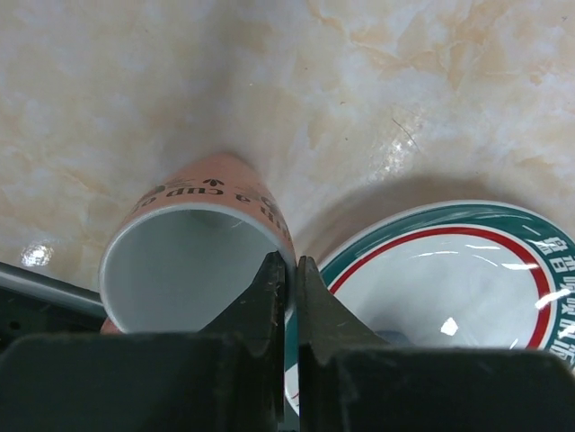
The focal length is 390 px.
depth from camera for the green-rimmed white plate at (551,269)
1: 23 cm 2: 69 cm 3: 40 cm 4: 13 cm
1: 23 cm

How much further from the lens than the point at (123,192) is the point at (551,342)?
1: 5 cm 2: 6 cm 3: 9 cm 4: 3 cm
1: 5 cm

The point at (305,118) is how far from the camera?
1: 20 cm 2: 9 cm 3: 4 cm 4: 2 cm
1: 20 cm

please estimate depth for the point at (446,88)
1: 14 cm 2: 10 cm 3: 20 cm 4: 29 cm
3: 20 cm

Where along the depth axis is the point at (32,289), counting from the camera?
1: 48 cm 2: 213 cm 3: 101 cm 4: 23 cm
4: 23 cm

From the camera, how far is the point at (539,256)?
1: 10 cm 2: 23 cm 3: 15 cm
2: 23 cm

